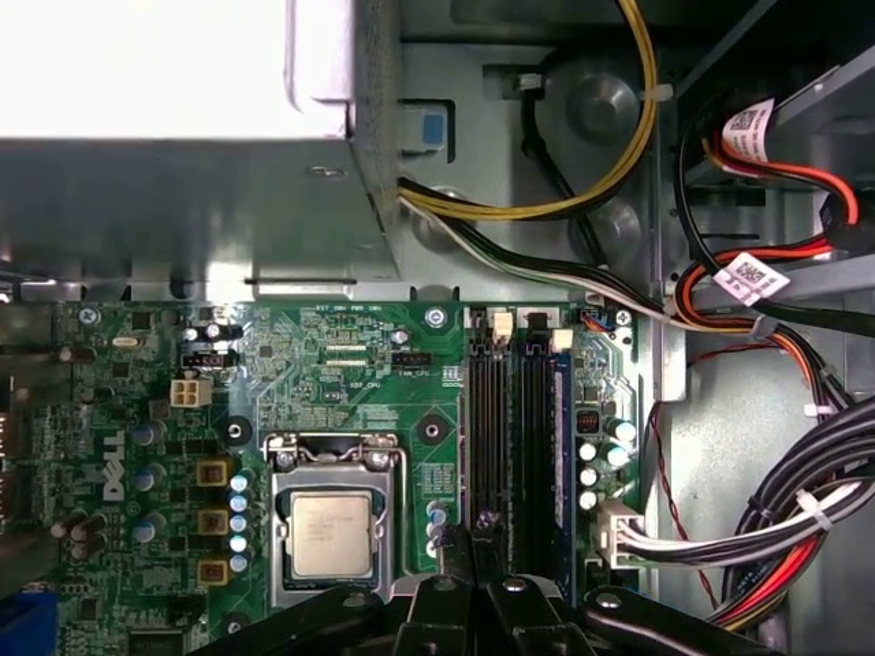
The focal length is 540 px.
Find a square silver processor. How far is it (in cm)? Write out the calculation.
Pixel: (330, 522)
Opposite edges: (330, 492), (330, 577)
Apparent size = 577 − 492 = 85 px
Physical size ≈ 3.2 cm
Depth = focal length × physical size / apparent size = 540 × 3.2 / 85 = 20.3 cm
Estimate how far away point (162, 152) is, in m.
0.072
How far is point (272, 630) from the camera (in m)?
0.089
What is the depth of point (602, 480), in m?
0.203
